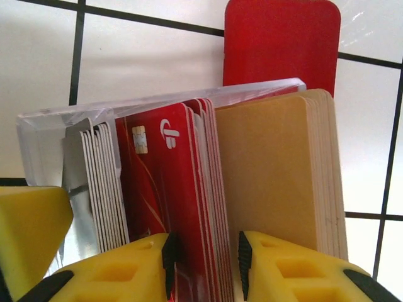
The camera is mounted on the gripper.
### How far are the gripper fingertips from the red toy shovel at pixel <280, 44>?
approx. 10.9 cm

